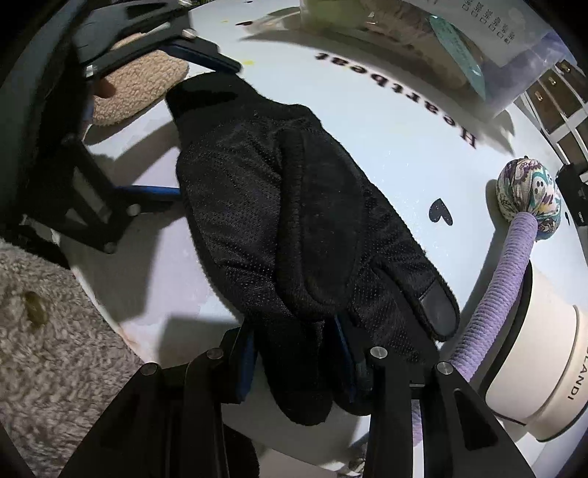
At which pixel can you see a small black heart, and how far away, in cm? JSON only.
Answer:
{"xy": [439, 214], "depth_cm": 15.5}

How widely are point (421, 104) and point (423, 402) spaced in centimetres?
27.1

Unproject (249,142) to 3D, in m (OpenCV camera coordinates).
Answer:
(-0.028, -0.066, 0.123)

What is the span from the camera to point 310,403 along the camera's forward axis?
0.102 meters

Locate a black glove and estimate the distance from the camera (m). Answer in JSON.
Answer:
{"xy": [294, 228], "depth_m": 0.115}

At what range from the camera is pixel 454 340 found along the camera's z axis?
132 millimetres

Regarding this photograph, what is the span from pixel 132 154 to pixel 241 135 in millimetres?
128

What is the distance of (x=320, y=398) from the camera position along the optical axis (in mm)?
104

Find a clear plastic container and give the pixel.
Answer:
[440,47]

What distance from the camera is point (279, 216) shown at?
0.120 meters

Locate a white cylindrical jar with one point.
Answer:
(544,368)

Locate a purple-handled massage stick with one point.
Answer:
(507, 264)

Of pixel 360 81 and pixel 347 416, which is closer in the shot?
pixel 347 416

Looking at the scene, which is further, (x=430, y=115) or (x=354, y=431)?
(x=430, y=115)

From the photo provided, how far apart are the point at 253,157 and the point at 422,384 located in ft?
0.454

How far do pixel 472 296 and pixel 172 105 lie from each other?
0.280 m

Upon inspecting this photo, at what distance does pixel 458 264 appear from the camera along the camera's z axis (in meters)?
0.146

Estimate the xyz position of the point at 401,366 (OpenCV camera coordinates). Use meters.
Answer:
(0.037, 0.040, 0.066)

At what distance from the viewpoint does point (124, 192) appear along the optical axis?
0.104 meters

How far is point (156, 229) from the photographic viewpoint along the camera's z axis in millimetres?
142

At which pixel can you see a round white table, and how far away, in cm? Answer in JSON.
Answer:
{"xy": [368, 121], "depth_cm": 17.3}

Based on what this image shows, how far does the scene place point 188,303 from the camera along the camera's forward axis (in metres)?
0.132

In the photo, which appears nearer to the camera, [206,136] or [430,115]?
[206,136]
